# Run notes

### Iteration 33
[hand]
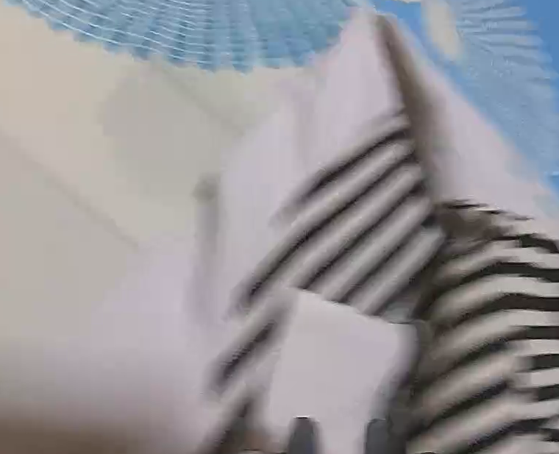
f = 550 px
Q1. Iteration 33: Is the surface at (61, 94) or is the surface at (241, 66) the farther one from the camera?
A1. The surface at (241, 66) sits farther back.

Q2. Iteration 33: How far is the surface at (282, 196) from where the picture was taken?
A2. 25.9 cm or so.


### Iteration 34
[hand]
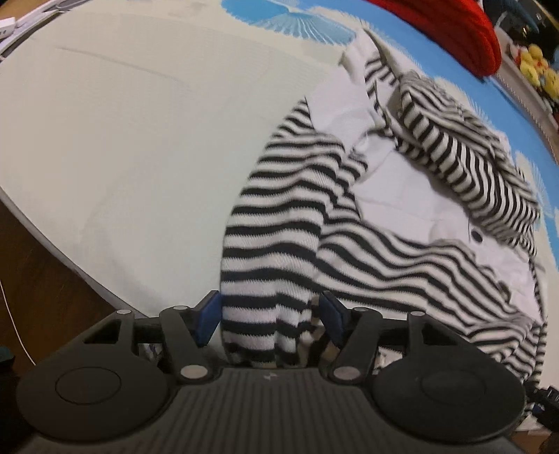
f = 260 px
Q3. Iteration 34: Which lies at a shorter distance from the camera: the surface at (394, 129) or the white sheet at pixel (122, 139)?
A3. That would be the white sheet at pixel (122, 139).

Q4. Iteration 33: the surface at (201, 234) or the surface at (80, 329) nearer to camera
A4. The surface at (80, 329) is nearer.

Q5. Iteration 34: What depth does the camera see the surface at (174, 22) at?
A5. It's roughly 27.3 cm from the lens.

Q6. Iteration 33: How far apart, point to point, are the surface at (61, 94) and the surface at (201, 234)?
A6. Somewhere around 9.6 cm.

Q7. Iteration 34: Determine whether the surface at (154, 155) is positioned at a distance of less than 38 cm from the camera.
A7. yes

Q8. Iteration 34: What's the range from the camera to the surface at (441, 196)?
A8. I'd estimate 24.1 cm.

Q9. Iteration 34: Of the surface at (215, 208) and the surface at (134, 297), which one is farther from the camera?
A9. The surface at (215, 208) is the more distant one.

